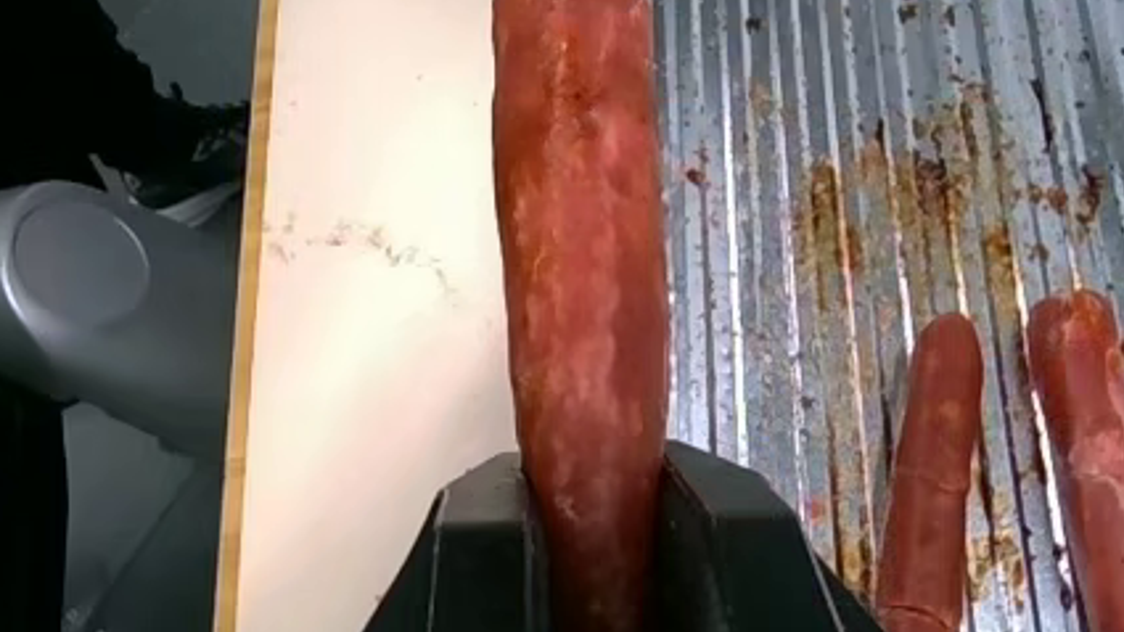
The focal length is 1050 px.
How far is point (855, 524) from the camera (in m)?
0.219
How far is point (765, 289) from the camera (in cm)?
23.9
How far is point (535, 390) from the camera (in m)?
0.088
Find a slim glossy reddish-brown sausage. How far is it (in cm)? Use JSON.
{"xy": [919, 580], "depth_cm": 20.0}
